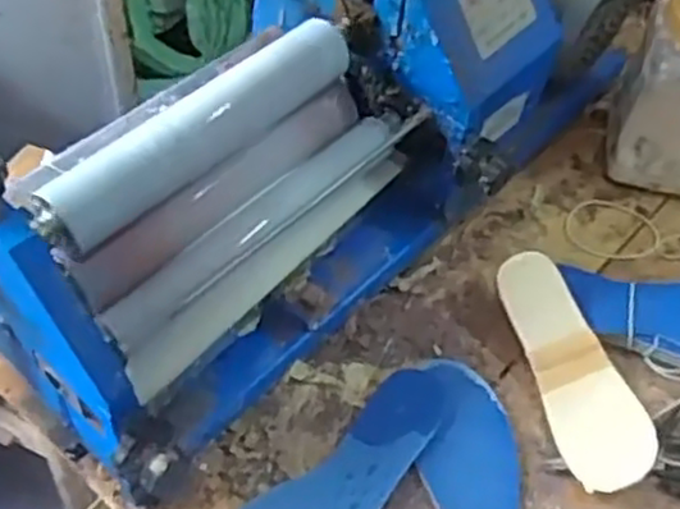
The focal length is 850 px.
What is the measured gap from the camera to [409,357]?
70.4 centimetres

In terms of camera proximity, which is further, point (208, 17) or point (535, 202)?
point (208, 17)

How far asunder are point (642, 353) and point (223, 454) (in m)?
0.349

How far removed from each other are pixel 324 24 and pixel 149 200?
190 mm

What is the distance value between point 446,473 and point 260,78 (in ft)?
1.040

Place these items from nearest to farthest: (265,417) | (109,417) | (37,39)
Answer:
(109,417) → (265,417) → (37,39)

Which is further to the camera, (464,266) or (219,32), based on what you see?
(219,32)

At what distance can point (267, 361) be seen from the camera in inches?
25.70

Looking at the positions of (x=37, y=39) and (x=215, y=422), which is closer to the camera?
(x=215, y=422)

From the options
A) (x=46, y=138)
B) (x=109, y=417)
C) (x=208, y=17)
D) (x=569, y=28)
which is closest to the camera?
(x=109, y=417)

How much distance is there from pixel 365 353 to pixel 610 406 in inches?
7.56

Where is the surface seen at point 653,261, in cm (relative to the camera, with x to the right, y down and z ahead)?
(28.1, 0.6, 78.6)

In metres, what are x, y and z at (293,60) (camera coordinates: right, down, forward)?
(-0.034, -0.141, 0.616)

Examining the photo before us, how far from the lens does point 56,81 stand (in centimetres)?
125.8

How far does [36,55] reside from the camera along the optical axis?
1221 mm

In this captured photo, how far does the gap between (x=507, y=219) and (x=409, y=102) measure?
18.0 cm

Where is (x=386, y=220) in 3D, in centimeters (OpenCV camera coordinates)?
(3.9, -2.9, 73.3)

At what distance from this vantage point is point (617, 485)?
25.03 inches

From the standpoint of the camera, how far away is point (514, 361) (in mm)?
709

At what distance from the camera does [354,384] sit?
68.4 cm

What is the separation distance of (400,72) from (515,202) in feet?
0.671

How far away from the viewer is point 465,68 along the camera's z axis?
655 millimetres

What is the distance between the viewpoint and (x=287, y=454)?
63.8cm
